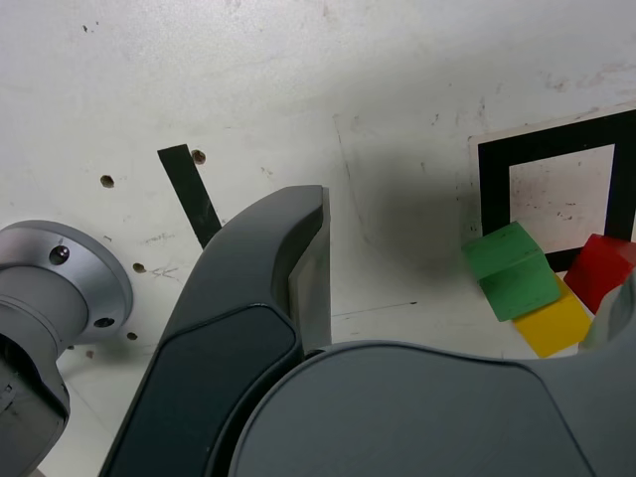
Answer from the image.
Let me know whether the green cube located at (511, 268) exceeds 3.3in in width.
No.
